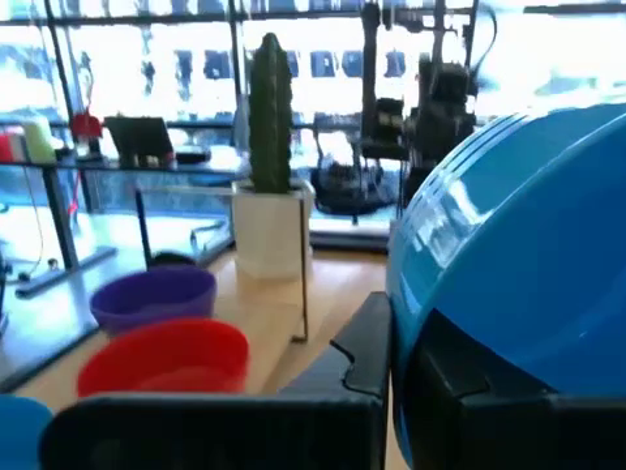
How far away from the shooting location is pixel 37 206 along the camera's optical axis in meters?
3.107

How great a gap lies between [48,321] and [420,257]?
2.443m

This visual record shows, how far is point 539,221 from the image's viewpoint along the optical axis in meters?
0.110

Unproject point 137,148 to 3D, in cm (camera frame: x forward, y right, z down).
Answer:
(222.2, -87.8, -43.7)

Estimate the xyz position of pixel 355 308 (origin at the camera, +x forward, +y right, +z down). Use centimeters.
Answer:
(58.8, 6.1, 10.3)

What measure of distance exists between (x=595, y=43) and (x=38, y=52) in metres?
4.014

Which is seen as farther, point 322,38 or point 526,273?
point 322,38

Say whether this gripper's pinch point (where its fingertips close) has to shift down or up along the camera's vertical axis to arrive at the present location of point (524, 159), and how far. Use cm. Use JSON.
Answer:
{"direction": "up", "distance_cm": 3.4}

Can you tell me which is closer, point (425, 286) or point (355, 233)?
point (425, 286)

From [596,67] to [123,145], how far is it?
9.594 feet

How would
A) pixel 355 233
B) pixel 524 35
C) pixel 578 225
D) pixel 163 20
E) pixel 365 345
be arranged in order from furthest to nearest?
pixel 163 20
pixel 524 35
pixel 355 233
pixel 578 225
pixel 365 345

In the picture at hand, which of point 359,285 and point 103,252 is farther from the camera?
point 103,252

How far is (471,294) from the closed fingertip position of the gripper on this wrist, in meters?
0.028

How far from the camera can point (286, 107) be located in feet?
2.061

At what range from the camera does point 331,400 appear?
0.114 ft

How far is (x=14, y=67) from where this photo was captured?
11.442 feet

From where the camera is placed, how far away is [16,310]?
225.2 cm

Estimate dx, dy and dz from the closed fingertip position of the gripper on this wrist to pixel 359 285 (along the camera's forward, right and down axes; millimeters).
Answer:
(550, 53, 59)

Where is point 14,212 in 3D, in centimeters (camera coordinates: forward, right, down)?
(331.6, -218.7, -16.7)

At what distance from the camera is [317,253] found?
0.794 m

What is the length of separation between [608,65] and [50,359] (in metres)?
3.306

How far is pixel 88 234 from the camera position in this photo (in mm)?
3333

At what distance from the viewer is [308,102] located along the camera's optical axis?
3.171 m

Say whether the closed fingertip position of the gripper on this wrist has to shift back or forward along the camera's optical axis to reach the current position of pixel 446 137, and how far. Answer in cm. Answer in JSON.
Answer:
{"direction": "forward", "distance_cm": 40.8}

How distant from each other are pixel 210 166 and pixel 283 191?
4.653ft

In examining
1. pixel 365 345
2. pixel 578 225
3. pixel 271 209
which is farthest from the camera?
pixel 271 209

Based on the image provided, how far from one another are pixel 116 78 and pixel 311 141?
1.613 m
